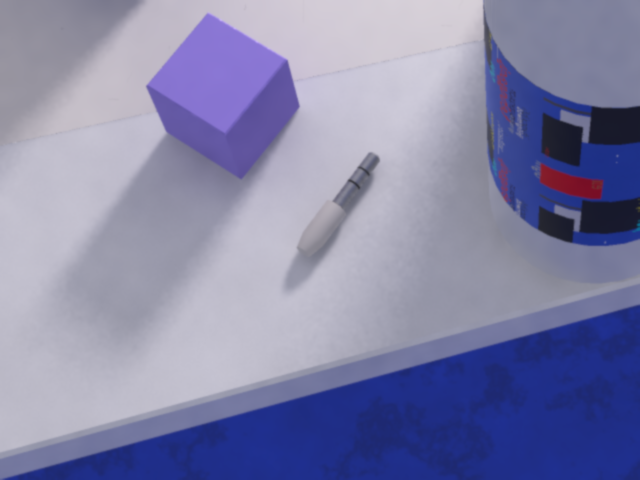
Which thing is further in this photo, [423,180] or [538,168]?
[423,180]

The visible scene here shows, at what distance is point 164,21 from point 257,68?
0.086 m

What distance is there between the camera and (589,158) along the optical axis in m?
0.538

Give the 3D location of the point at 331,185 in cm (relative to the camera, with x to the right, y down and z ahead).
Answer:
(0.5, -2.4, 67.5)

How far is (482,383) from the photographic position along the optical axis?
154.6 centimetres

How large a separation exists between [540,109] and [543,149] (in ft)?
0.093

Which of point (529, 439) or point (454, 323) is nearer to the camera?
point (454, 323)

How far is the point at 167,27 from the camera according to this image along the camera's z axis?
0.717 meters

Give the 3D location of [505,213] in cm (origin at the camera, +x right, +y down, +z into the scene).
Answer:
(7.6, -1.1, 63.0)

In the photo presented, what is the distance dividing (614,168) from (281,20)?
0.729 ft

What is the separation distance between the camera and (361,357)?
2.110ft

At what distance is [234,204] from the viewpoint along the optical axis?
67.7 centimetres

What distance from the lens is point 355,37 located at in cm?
70.4

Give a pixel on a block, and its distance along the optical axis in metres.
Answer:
(224, 95), 0.649 metres

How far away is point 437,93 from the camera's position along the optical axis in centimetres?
68.8

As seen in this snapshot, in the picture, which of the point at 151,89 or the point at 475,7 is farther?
the point at 475,7

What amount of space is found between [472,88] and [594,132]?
6.76 inches

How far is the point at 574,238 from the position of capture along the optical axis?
60.4 centimetres
